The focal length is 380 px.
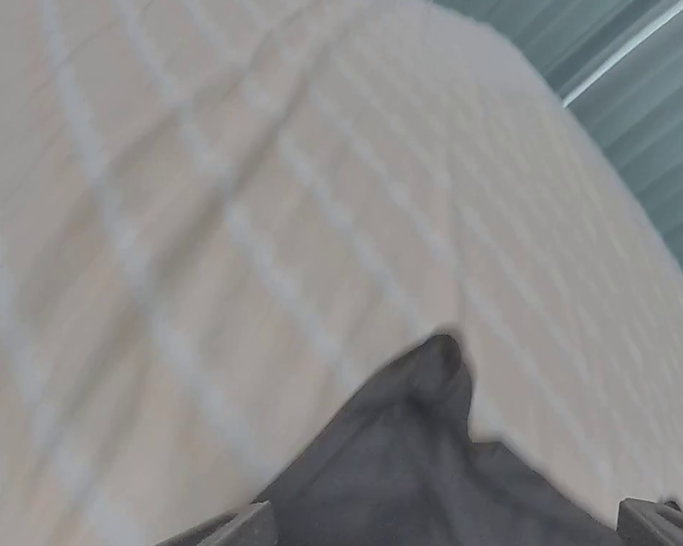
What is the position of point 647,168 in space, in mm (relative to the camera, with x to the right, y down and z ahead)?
(1086, -431, 1072)

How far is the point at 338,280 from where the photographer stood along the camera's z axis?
0.871 feet

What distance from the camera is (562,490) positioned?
0.238m

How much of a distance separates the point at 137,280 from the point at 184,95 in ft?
0.553

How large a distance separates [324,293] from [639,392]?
17.27 inches

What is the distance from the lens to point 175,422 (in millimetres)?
176

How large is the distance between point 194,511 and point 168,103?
276mm

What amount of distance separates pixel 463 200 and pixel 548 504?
31.1cm

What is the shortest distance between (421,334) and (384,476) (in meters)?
0.110

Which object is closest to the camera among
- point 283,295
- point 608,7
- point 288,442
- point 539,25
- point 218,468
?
point 218,468

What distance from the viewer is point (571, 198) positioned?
0.575 metres

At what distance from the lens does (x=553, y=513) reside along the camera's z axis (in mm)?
218

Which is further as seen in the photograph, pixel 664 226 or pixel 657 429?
pixel 664 226

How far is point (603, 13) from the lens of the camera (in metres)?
0.991

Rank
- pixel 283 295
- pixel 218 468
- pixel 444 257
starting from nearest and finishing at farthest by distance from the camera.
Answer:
pixel 218 468, pixel 283 295, pixel 444 257

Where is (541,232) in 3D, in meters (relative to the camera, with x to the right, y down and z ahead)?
(0.258, -0.059, 0.446)

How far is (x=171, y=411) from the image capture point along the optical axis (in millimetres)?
178

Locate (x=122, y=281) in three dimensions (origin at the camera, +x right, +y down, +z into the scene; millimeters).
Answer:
(-120, 2, 200)

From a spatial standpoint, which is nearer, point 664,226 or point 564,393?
point 564,393

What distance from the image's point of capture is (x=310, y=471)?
185mm

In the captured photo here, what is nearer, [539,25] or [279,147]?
[279,147]

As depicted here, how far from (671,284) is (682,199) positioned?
2.022 ft

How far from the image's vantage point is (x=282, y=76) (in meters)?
0.360
